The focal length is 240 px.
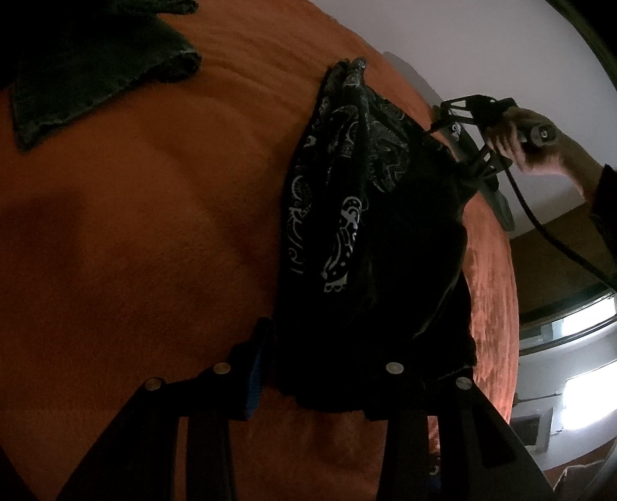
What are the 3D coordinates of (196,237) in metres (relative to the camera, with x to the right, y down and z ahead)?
(-0.057, -0.013, 0.116)

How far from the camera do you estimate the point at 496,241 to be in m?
0.57

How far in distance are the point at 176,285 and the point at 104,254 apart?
42 millimetres

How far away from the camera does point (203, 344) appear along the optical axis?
10.3 centimetres

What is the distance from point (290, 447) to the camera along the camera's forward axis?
0.11 metres

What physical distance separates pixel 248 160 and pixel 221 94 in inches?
3.03

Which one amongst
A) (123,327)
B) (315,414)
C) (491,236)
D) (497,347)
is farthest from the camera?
(491,236)

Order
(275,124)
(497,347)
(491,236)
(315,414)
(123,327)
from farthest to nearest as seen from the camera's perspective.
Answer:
(491,236) > (497,347) > (275,124) > (315,414) > (123,327)

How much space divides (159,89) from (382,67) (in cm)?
78.8

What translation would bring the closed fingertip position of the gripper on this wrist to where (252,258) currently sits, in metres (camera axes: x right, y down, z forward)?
(-0.030, -0.037, 0.002)

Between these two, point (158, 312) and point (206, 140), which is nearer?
point (158, 312)

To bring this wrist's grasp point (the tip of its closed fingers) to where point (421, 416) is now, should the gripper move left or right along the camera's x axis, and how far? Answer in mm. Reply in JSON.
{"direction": "right", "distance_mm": 34}

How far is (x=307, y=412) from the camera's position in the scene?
12.3cm

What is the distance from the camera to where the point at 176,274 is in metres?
0.10

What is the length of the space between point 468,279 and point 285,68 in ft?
1.41

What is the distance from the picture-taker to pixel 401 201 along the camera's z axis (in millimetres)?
217

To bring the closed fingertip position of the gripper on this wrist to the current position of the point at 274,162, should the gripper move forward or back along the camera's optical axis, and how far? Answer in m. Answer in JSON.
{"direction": "forward", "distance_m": 0.032}

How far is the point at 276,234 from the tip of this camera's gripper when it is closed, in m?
0.06

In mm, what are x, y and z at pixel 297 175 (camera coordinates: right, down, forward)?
(-6, -62, 165)

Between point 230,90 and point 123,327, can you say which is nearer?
point 123,327

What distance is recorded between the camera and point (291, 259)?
0.14m

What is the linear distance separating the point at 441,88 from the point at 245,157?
1.23 meters

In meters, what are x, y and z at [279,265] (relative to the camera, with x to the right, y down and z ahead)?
(-0.016, 0.002, 0.141)

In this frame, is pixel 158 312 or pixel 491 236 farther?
pixel 491 236

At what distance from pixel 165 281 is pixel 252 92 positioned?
0.597 ft

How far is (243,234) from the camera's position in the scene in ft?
0.44

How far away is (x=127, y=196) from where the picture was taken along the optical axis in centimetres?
9.7
